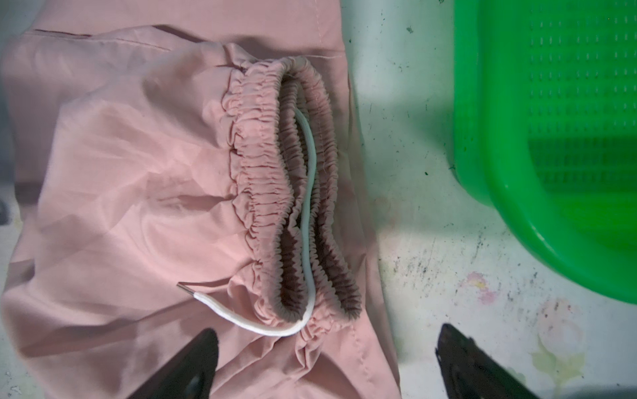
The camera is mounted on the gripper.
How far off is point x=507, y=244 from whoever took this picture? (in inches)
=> Maybe 6.7 in.
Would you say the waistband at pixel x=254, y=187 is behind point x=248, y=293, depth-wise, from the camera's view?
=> no
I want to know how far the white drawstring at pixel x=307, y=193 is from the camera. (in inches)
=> 5.7 in from the camera.
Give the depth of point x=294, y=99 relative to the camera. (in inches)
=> About 5.8 in from the camera.
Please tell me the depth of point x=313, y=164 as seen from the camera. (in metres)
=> Depth: 0.149 m.
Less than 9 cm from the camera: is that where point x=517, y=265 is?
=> no
